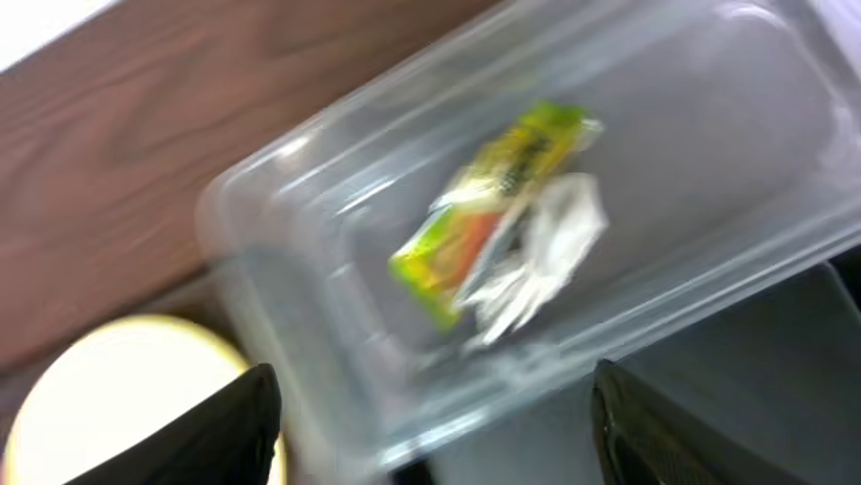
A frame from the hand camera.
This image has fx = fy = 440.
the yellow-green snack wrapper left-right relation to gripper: right
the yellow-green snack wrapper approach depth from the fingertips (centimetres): 15.1
